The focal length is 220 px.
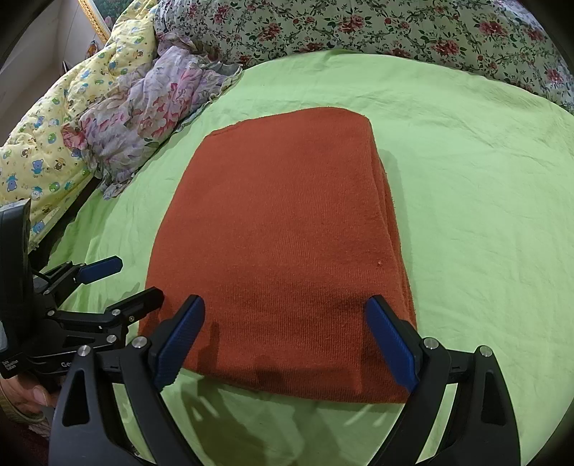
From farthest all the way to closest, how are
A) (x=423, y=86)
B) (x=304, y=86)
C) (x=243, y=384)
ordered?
(x=304, y=86) → (x=423, y=86) → (x=243, y=384)

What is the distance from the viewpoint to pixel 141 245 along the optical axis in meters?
0.24

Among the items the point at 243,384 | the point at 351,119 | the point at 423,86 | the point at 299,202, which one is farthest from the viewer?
the point at 423,86

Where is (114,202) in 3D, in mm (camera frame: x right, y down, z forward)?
(-361, -74, 367)

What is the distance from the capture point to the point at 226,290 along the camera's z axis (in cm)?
15.0

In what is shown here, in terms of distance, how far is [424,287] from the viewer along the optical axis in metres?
0.14

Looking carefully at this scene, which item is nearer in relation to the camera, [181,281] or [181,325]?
[181,325]

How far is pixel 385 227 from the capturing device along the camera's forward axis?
0.449 ft

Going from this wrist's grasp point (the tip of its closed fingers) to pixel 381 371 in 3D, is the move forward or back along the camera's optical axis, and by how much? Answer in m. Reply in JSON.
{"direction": "back", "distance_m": 0.028}

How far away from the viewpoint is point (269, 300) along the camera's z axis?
0.453 feet

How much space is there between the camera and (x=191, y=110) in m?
0.40

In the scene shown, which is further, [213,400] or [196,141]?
[196,141]

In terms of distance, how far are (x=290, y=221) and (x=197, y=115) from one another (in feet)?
1.30

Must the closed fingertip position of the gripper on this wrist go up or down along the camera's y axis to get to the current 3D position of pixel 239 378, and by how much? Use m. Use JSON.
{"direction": "down", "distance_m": 0.058}

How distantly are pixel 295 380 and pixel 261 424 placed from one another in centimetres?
5.9

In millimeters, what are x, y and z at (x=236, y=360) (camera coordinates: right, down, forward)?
(-32, 83, 131)

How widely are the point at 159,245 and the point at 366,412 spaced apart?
0.23 metres

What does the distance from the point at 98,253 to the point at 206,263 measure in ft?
1.00

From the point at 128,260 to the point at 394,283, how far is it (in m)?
0.29

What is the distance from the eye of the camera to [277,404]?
129 mm

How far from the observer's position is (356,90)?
0.855 feet

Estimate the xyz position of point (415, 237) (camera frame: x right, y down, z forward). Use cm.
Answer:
(10.9, 0.0, 16.3)

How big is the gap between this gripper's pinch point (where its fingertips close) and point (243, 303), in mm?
33

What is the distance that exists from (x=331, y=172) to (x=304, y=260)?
0.07 m

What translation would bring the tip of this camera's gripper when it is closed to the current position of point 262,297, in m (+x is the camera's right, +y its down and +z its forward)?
(-0.016, 0.002, 0.011)

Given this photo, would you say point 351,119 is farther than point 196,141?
No

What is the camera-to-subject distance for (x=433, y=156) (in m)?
0.19
